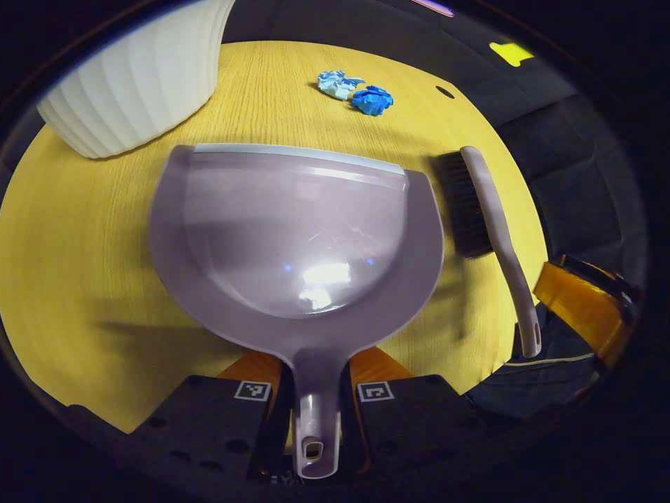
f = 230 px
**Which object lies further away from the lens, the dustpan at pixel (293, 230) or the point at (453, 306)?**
point at (453, 306)

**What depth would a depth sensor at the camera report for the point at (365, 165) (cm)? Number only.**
17.3

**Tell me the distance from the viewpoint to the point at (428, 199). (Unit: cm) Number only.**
17.2

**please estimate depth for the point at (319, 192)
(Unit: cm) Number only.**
16.7

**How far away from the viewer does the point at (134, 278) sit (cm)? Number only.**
12.4

